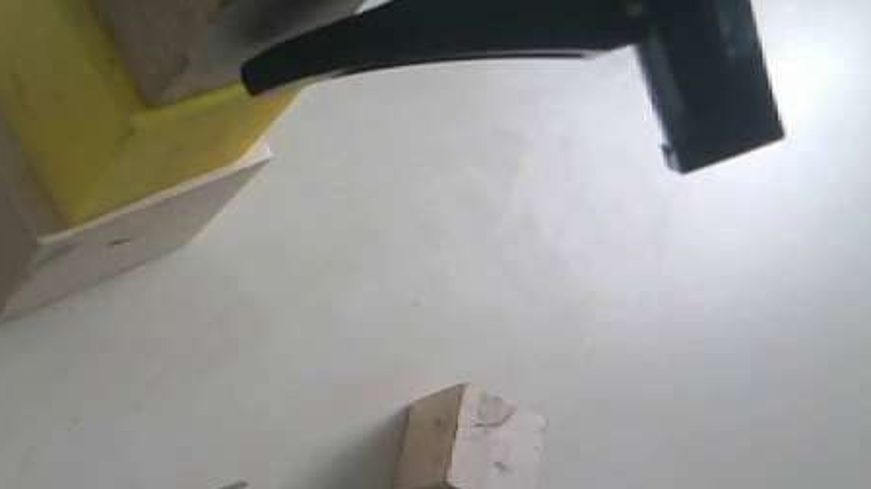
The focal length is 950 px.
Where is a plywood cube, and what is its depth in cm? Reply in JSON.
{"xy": [24, 257], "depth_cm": 26.9}
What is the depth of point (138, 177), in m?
0.247
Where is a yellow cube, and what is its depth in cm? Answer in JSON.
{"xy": [105, 150], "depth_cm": 22.3}
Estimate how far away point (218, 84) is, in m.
0.218
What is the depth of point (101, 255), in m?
0.304
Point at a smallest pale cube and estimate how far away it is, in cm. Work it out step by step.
Location: (472, 447)
Edges: (403, 439), (538, 468)
Size in the image = √((538 - 403)² + (468 - 439)²) = 138 px
Actual size ≈ 5.3 cm
Depth = focal length × actual size / size in the image = 950 × 5.3 / 138 = 36.5 cm
